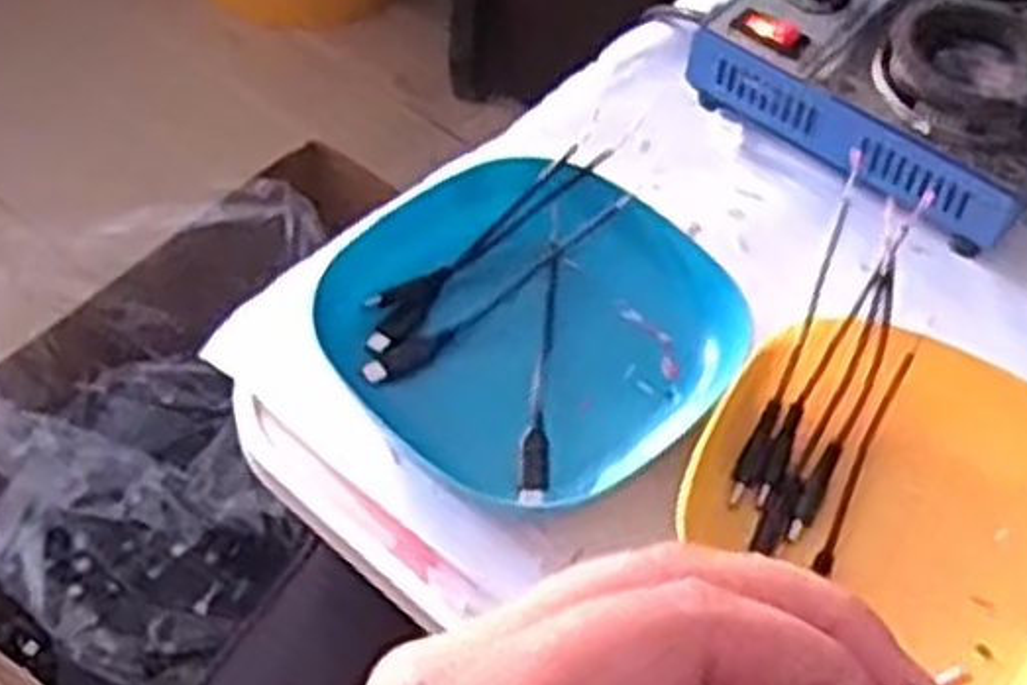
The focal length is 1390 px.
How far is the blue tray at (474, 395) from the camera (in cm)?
51.5
